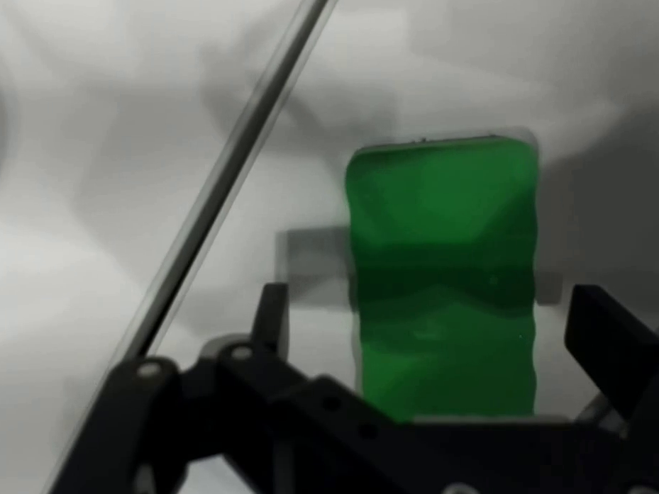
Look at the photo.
> Along the viewing direction, how far away is the point at (57, 405) in centimeters? Leave out the unit.
21.2
> Give an estimate of the distance between the point at (428, 284) and the point at (528, 103). Use centimeters. Leave out the unit.
6.6
> Looking at this photo, is the point at (428, 284) farther from the camera than the point at (613, 316)? Write 1 for yes and 0 for no.
1
> Tell me the distance from the camera to the point at (22, 44). Use centimeters. Leave out the unit.
17.7
> Which sits closer to the camera, the point at (449, 471) or the point at (528, 103), in this frame?
point at (449, 471)
> What's the straight distance from the point at (57, 405) over to the point at (613, 316) in centimeters? Leave out the unit.
20.5
> Can you tell how far the point at (226, 88) is from the camera in centimeters? Leave out the unit.
17.5
